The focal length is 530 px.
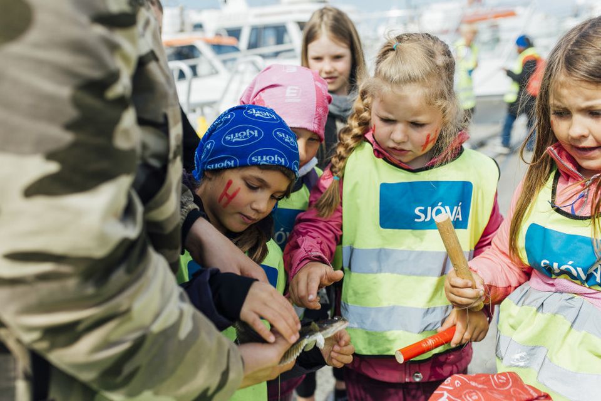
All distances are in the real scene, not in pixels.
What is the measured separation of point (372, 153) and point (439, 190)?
287 millimetres

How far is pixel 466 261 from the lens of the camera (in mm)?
1594

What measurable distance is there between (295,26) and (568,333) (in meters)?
11.4

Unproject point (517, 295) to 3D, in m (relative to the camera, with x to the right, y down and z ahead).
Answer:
(0.65, 0.28, 1.57)

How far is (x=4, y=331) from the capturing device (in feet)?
2.35

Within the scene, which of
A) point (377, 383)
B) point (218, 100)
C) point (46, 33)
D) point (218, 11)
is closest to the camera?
point (46, 33)

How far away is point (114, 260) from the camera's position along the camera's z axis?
0.71m

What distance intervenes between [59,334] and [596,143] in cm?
138

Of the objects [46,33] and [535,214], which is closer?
[46,33]

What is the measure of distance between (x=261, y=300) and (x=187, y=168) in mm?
1124

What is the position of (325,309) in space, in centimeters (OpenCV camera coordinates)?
(12, 53, 256)

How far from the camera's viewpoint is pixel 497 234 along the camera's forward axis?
69.6 inches

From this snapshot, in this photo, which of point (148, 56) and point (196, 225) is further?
point (196, 225)

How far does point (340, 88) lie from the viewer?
10.2ft

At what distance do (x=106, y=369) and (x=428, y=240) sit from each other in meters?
1.41

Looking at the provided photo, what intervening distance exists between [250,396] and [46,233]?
1.04 meters

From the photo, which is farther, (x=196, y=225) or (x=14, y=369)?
(x=196, y=225)

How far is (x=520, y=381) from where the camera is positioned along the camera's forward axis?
1370 millimetres

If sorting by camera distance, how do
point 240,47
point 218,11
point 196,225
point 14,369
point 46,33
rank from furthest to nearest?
point 218,11 → point 240,47 → point 196,225 → point 14,369 → point 46,33

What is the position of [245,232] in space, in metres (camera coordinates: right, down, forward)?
(-0.19, 0.11, 1.81)

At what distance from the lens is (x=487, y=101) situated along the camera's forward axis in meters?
12.7

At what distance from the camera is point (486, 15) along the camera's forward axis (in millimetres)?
15797

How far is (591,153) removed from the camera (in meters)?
1.46
